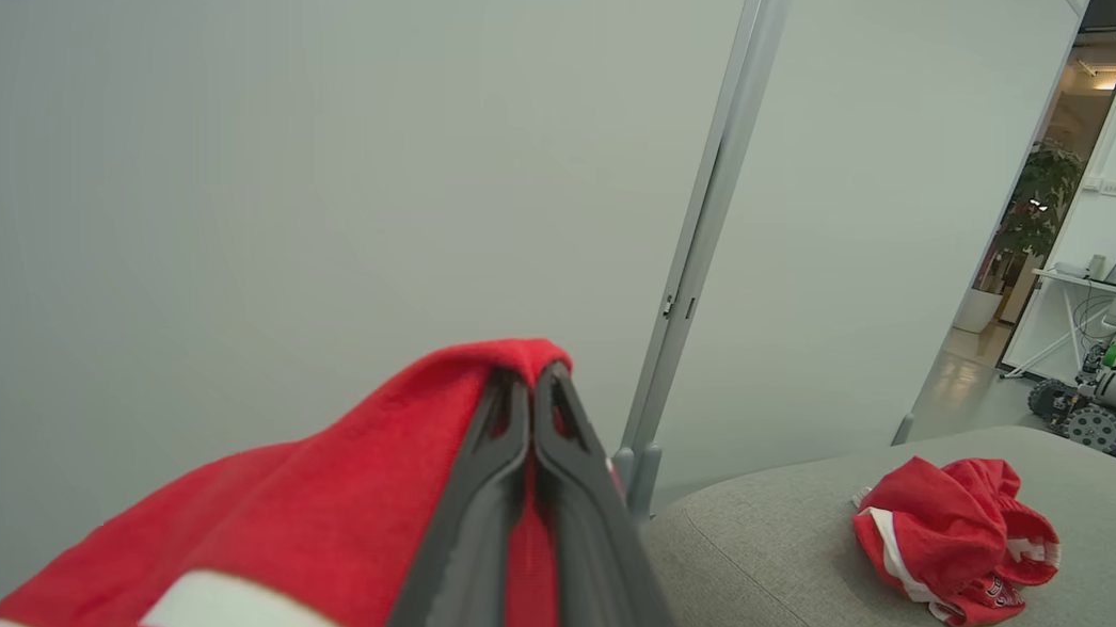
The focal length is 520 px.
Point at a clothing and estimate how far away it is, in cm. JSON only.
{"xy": [956, 543], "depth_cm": 37.7}
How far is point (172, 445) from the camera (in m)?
0.511
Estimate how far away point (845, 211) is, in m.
0.897
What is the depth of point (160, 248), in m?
0.444
